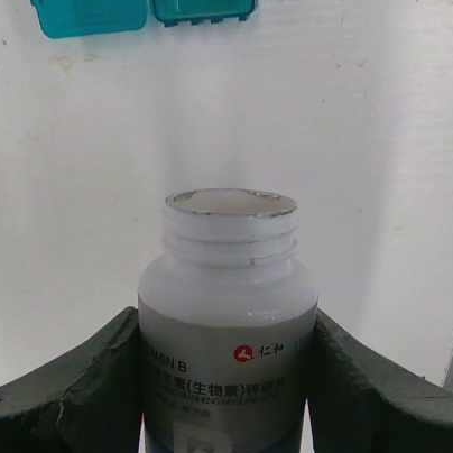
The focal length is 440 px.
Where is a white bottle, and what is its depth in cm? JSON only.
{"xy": [229, 304], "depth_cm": 10.4}
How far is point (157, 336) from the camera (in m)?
0.111
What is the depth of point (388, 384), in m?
0.083
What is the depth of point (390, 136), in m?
0.196
